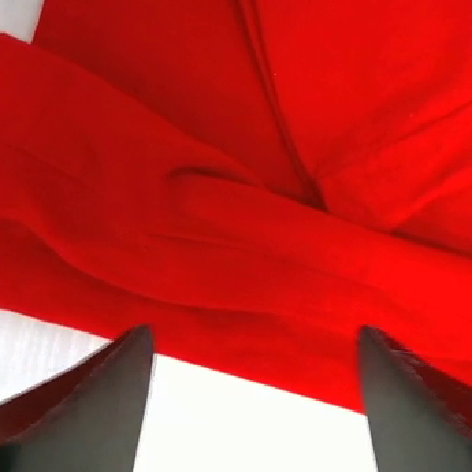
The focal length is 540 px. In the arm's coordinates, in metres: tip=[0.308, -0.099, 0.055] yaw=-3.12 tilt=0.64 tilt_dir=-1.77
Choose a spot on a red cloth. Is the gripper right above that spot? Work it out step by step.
Red cloth: at (257, 149)
Spot straight below the gripper: (235, 294)
Error right in the picture ~ 0.009 m
Error up in the picture ~ 0.049 m
Picture right, in the arm's axes = (cos(yaw), sin(yaw)) = (cos(-3.12), sin(-3.12)) = (-1.000, -0.022)
Picture up, in the arm's axes = (-sin(yaw), cos(yaw)) = (0.022, -1.000)
Move = error right * picture right + error up * picture up = 0.009 * (-1.000, -0.022) + 0.049 * (0.022, -1.000) = (-0.008, -0.049) m
Goal = tip + move = (0.308, -0.099) + (-0.008, -0.049) = (0.300, -0.148) m
Length of the move = sqrt((-0.008)**2 + (-0.049)**2) = 0.050 m
Lined up (within 0.02 m)? 0.050 >= 0.02, so no
